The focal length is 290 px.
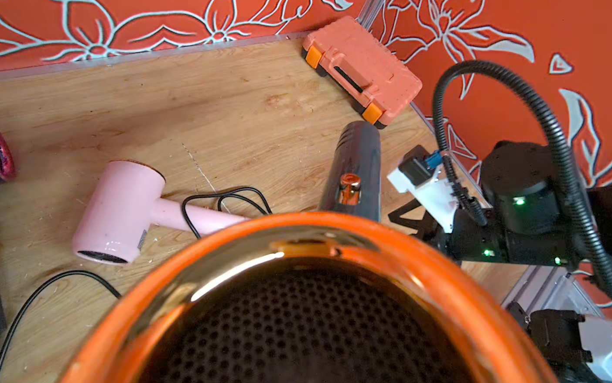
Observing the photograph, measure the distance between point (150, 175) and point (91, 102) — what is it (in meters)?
0.199

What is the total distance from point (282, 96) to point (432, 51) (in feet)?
1.438

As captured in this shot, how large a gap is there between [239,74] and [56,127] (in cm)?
32.1

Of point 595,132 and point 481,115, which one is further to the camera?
point 481,115

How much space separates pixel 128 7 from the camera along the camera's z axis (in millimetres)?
460

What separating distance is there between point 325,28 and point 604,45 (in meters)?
0.533

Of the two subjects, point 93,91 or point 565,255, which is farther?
point 93,91

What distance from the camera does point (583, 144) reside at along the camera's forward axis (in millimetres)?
590

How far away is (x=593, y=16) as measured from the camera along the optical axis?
506 mm

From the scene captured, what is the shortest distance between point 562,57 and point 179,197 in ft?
2.475

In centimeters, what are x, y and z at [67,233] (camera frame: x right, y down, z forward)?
(-31.2, 5.0, 38.7)

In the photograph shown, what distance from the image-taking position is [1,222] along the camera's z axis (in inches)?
14.43

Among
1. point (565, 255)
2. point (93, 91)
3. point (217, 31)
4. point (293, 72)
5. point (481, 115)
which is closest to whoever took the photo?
point (565, 255)

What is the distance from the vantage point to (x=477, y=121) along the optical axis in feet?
2.404

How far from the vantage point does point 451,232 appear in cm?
35.2

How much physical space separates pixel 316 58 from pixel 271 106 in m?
0.170

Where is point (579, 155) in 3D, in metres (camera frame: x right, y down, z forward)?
(0.563, -0.072, 0.602)

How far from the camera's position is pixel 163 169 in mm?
466

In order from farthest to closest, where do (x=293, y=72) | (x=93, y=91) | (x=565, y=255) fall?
(x=293, y=72), (x=93, y=91), (x=565, y=255)

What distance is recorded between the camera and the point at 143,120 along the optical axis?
48.4 centimetres

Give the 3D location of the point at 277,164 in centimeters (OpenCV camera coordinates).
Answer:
(-5.3, -4.9, 54.3)

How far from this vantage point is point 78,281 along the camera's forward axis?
37.2 cm

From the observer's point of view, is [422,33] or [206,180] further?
[422,33]
